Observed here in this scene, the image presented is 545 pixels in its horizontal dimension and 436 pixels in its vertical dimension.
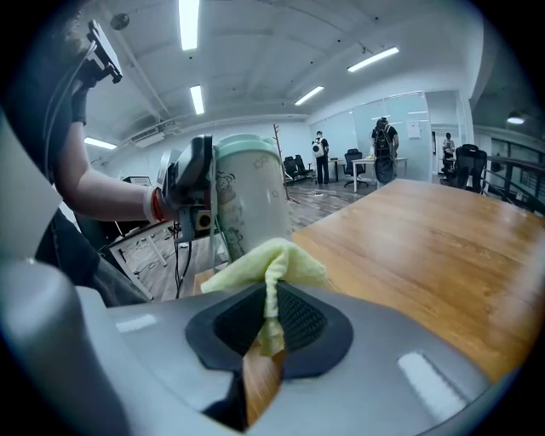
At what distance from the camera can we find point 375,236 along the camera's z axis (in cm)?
22.5

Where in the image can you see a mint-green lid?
(245, 145)

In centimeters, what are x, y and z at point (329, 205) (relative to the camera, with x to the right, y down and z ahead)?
(110.1, -24.3, 238.5)

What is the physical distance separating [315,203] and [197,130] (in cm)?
454.7

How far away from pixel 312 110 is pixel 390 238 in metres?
6.145

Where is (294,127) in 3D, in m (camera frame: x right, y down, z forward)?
(0.885, -3.749, 4.622)

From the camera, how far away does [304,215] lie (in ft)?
7.334

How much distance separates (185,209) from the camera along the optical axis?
164mm

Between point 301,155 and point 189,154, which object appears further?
point 301,155

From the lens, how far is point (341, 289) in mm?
152

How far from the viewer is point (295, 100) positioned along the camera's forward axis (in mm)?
3852

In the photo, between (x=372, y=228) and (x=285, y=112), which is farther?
(x=285, y=112)

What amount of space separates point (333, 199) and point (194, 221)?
2.885m

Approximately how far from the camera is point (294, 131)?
4678mm

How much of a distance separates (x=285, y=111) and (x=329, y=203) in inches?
163.69

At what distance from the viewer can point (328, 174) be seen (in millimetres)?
3953

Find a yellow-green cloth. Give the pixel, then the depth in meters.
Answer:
[266,260], 0.106 meters

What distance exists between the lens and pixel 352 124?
3.186m

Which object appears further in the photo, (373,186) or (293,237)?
(373,186)
